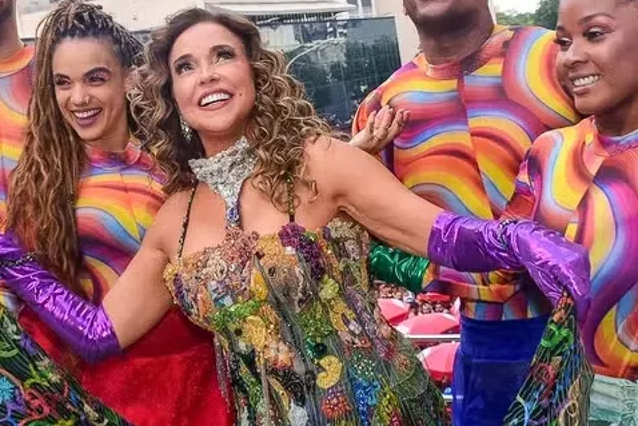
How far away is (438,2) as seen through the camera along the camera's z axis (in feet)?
9.08

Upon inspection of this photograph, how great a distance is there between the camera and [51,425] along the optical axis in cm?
237

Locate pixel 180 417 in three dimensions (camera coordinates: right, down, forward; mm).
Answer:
(-359, 529, 2648)

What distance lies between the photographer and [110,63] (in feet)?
8.97

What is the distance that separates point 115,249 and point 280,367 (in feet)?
2.27

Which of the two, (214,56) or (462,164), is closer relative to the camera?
(214,56)

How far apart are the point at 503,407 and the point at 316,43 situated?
2111 mm

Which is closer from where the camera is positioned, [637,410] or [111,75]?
[637,410]

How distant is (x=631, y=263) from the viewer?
7.23ft

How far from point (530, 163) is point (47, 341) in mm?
1280

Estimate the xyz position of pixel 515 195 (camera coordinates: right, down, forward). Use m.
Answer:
(0.50, -0.05, 2.64)

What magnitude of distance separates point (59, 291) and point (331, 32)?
311cm

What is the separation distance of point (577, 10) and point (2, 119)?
170cm

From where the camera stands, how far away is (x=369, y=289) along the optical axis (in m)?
2.36

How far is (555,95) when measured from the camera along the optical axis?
275 cm

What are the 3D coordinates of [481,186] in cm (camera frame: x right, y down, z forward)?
(45, -7, 284)

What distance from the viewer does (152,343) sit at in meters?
2.59

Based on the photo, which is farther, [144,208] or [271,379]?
[144,208]

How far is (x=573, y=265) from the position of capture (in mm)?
2049

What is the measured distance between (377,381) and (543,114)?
927 mm

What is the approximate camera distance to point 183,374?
2.66 meters
